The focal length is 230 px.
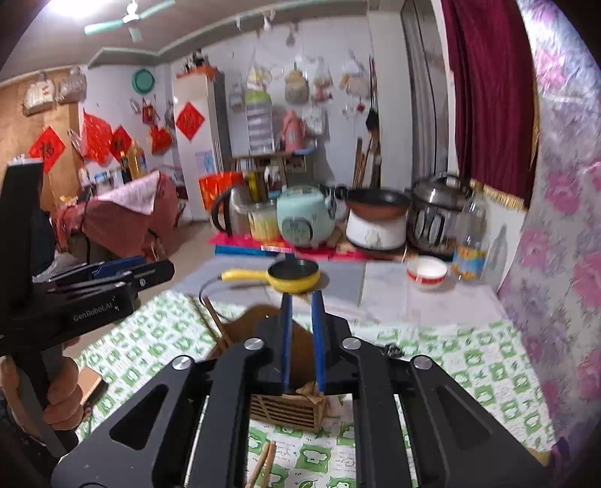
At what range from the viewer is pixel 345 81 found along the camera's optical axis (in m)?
1.821

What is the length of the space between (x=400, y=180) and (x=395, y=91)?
33.59 inches

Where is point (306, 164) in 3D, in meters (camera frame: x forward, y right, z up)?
(2.106, 0.049, 0.714)

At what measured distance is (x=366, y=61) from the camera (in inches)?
65.52

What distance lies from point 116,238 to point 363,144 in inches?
90.34

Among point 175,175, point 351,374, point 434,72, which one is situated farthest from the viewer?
point 175,175

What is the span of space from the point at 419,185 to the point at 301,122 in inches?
56.79

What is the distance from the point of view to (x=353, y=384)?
0.211ft

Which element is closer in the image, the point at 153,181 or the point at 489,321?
the point at 489,321

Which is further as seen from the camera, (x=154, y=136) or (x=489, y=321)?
(x=154, y=136)

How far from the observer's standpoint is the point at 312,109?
2.002 m

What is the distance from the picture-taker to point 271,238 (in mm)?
969

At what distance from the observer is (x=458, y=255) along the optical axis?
22.11 inches

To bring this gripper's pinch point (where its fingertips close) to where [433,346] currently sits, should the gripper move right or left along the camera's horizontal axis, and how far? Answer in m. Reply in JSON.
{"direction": "right", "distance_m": 0.263}

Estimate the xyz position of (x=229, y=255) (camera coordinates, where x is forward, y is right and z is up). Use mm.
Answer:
(910, -292, -63)

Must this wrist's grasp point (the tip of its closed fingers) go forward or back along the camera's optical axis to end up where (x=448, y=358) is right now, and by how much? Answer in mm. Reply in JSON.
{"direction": "forward", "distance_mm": 204}

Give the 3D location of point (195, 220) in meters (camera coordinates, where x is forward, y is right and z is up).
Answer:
(2.669, -1.316, 0.246)

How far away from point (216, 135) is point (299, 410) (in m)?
2.489

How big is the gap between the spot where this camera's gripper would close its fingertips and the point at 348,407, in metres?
0.282

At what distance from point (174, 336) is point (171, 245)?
1.864 metres

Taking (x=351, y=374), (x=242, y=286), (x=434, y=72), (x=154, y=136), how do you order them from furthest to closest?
(x=154, y=136)
(x=434, y=72)
(x=242, y=286)
(x=351, y=374)

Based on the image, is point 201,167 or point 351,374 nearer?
point 351,374

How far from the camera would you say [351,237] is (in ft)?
2.682

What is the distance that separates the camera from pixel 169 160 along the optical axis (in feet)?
8.449

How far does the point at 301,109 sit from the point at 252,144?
2.046 ft

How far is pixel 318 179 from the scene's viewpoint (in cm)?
238.8

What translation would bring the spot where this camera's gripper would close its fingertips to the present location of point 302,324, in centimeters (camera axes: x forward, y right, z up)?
(36.4, 0.3, -15.2)
